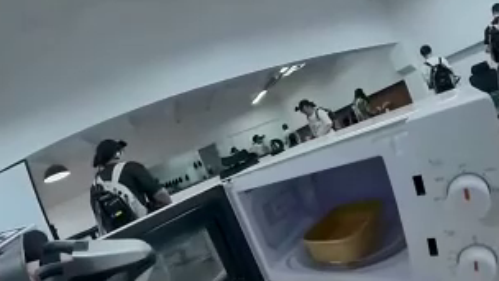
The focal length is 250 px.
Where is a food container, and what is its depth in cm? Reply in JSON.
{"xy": [334, 242], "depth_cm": 37.7}
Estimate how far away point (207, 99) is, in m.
4.319
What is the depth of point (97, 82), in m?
2.560
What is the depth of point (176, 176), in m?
4.162
